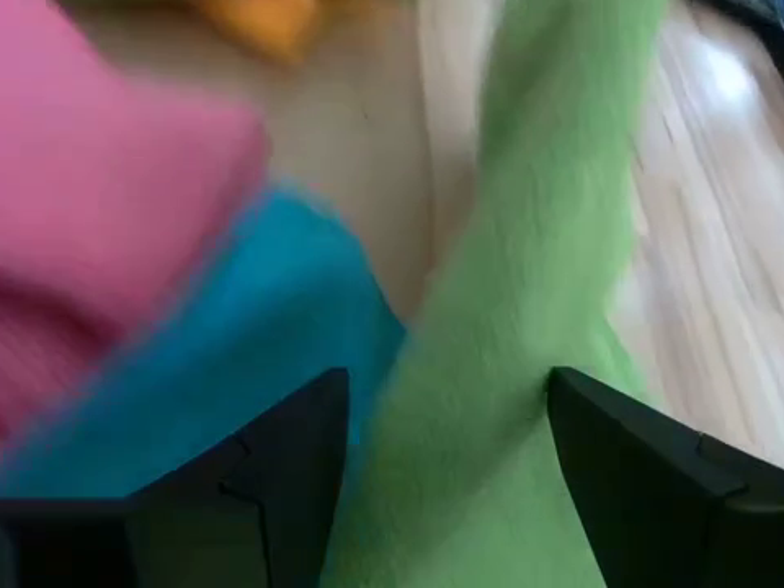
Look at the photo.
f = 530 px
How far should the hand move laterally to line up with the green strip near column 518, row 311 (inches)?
right 0.5
